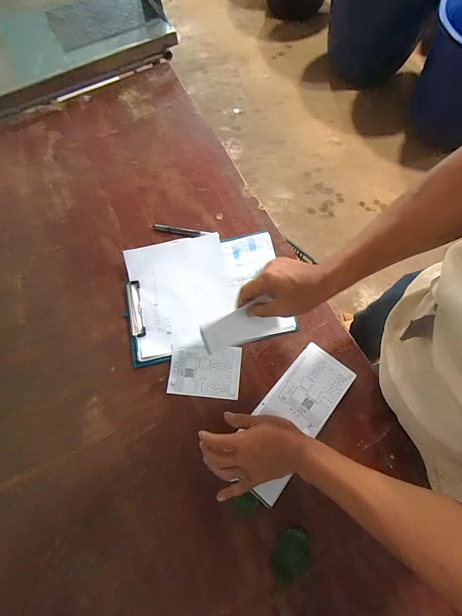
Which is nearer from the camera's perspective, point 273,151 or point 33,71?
point 33,71

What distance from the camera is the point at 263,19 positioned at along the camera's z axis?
1.984 meters

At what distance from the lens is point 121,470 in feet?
1.554

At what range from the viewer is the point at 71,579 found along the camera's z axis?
0.431 m

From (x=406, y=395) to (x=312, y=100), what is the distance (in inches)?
72.95

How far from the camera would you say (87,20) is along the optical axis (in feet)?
2.485

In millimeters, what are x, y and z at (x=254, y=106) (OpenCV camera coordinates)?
(141, -1188, 1702)

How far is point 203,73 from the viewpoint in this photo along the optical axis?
175.0cm

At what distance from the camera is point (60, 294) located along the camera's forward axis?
0.578 metres

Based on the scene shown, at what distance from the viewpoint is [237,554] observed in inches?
16.98

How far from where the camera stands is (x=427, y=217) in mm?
329

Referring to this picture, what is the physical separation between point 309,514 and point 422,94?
2208 millimetres

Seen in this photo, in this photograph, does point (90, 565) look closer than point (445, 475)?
No

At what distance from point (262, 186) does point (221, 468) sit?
4.594ft

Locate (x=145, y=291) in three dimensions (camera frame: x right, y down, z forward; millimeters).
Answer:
(-169, -32, 570)

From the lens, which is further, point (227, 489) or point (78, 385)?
point (78, 385)

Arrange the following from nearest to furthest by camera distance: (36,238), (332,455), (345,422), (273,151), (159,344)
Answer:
(332,455) → (345,422) → (159,344) → (36,238) → (273,151)

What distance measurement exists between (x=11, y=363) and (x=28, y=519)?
25.7 centimetres

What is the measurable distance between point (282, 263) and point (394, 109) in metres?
1.965

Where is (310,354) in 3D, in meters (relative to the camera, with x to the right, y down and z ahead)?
(0.144, 0.084, 0.521)

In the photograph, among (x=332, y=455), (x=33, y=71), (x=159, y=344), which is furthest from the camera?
(x=33, y=71)

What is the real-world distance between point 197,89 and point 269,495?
2036mm

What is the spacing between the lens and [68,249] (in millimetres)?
608
